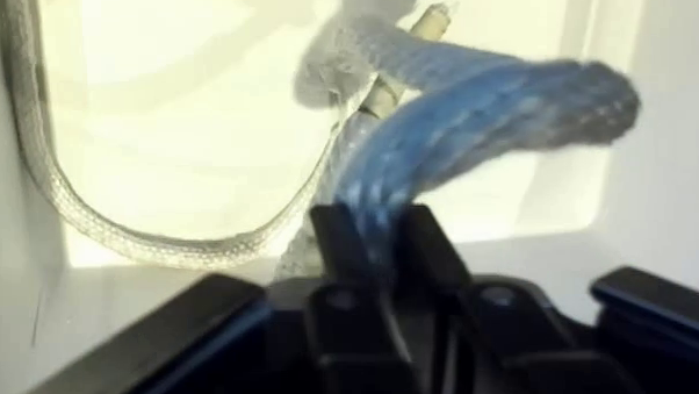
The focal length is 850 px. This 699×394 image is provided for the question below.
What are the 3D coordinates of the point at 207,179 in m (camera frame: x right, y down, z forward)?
(-0.085, -0.010, 0.501)

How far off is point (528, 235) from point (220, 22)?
0.25 meters

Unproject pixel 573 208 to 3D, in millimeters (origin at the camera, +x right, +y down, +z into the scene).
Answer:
(139, 7, 567)

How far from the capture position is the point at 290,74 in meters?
0.48

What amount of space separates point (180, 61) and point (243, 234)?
11.9cm

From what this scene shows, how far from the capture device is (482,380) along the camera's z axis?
0.12 meters

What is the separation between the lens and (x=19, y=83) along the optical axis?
1.453 feet

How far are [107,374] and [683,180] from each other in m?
0.44

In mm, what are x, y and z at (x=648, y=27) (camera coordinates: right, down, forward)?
(164, -95, 502)

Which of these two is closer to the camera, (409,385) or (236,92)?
(409,385)

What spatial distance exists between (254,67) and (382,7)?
0.256 feet

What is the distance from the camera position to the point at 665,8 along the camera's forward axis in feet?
1.60

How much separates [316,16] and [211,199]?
0.13 meters

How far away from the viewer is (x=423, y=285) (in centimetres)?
14.7

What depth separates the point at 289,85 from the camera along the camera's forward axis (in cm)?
48.7

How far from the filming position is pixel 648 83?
1.669 feet

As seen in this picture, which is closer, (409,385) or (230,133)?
(409,385)

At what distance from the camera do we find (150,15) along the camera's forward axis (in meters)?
0.45

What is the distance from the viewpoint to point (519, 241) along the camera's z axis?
0.57 metres

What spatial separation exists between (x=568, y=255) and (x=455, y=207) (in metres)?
0.08
